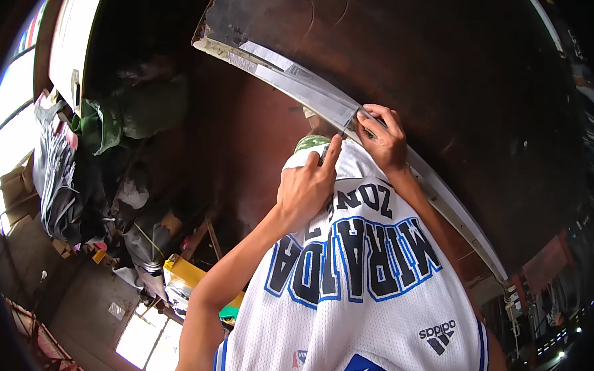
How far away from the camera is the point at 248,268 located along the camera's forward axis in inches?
11.62

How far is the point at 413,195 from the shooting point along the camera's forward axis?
337 mm

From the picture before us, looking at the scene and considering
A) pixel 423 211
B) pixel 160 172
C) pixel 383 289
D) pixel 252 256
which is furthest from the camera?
pixel 160 172

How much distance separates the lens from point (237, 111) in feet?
4.062

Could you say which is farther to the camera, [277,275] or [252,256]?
[252,256]

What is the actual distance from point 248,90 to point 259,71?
0.928 m

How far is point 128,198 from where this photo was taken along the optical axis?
5.633ft

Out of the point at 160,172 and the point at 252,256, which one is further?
the point at 160,172

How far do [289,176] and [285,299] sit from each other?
180mm

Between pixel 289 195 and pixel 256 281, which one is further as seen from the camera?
pixel 289 195

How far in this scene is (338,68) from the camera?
1.155 feet

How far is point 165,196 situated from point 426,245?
1712 mm

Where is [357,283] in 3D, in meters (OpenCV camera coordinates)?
(0.061, 0.099, 0.184)

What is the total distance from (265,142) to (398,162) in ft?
3.721

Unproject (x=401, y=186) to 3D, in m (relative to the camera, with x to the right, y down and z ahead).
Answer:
(0.194, 0.001, 0.348)

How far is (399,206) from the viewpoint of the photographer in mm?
307

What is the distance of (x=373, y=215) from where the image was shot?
0.267 metres

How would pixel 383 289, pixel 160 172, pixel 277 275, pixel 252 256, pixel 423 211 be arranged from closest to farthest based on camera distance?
pixel 383 289, pixel 277 275, pixel 252 256, pixel 423 211, pixel 160 172

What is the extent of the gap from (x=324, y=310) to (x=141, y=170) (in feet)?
6.577

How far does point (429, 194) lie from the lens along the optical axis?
0.461 metres

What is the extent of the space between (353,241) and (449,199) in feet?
1.120

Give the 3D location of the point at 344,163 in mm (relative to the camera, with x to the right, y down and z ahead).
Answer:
(102, -48, 431)

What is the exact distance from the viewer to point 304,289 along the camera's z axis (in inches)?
8.10
